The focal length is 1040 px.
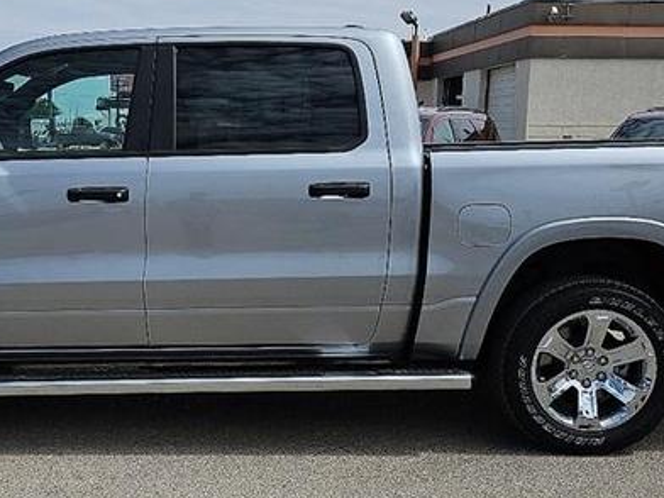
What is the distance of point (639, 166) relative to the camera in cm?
491

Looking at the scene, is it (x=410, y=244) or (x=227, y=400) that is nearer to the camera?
(x=410, y=244)

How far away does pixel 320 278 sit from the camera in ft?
15.6

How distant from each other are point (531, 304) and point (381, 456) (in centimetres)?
98

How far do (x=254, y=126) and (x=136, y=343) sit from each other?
1141 mm

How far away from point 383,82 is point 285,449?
1.77 m

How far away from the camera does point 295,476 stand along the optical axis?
4.54m

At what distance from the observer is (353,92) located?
16.0 feet

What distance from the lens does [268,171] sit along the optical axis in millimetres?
4706

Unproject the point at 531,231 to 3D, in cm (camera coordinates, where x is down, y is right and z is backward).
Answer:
(-8, 88, -482)

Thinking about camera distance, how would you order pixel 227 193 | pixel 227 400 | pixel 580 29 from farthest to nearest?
pixel 580 29
pixel 227 400
pixel 227 193

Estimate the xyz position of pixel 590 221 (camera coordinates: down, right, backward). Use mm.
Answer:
(-122, 1144, -4849)

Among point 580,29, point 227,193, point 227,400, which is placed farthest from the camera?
point 580,29

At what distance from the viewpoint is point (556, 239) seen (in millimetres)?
4828

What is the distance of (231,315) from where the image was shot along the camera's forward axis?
4.76 m

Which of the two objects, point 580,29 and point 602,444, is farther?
point 580,29

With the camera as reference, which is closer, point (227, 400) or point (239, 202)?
point (239, 202)

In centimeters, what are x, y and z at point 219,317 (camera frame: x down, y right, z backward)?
(31, -52, -476)

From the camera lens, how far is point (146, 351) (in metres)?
4.80

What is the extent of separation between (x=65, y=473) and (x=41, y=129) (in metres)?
1.56

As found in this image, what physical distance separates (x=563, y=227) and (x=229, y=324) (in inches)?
61.5

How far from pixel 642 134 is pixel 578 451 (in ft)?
34.3

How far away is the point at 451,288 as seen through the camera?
483 cm
